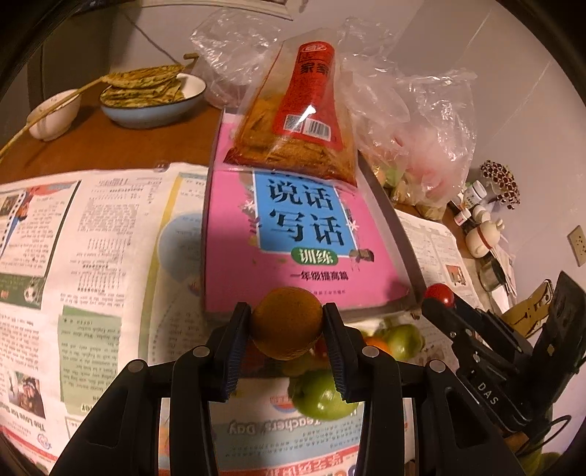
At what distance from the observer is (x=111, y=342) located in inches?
4.74

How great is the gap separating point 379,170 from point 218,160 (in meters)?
0.24

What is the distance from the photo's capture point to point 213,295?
166 millimetres

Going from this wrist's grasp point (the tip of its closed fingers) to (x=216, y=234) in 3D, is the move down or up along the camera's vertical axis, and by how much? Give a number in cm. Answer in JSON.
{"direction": "up", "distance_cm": 4.9}

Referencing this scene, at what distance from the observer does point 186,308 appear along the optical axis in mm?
161

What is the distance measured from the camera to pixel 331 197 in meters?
0.28

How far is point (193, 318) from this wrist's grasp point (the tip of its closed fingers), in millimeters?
81

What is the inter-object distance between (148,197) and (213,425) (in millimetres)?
217

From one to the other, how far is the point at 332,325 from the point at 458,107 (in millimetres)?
400

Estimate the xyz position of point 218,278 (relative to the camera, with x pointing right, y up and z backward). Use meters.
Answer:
(-0.056, -0.023, -0.174)

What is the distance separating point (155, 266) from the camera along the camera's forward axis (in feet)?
0.55

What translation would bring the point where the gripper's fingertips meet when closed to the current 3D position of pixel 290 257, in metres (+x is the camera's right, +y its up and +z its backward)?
(0.002, 0.028, -0.080)

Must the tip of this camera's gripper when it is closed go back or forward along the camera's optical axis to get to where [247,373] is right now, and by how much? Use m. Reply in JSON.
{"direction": "forward", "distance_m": 0.021}

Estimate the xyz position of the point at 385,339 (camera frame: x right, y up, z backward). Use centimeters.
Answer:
(9.0, -8.2, -18.5)

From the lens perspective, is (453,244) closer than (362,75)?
No

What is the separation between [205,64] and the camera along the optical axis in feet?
0.87

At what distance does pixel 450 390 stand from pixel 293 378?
13.6 cm

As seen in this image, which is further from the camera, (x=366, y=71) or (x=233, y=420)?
(x=366, y=71)

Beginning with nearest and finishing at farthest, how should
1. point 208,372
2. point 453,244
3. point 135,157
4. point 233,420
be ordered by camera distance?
point 208,372, point 233,420, point 135,157, point 453,244

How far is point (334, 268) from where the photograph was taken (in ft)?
0.73

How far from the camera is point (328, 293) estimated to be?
203mm

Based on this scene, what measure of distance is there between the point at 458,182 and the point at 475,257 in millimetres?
257

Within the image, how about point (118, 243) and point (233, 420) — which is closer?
point (233, 420)

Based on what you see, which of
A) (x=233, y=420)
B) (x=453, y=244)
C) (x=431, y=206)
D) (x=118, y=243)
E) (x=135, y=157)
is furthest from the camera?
(x=453, y=244)

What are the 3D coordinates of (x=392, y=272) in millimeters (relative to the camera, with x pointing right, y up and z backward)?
(123, -26, -249)

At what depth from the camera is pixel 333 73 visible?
24.0 centimetres

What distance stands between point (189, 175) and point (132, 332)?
0.18 meters
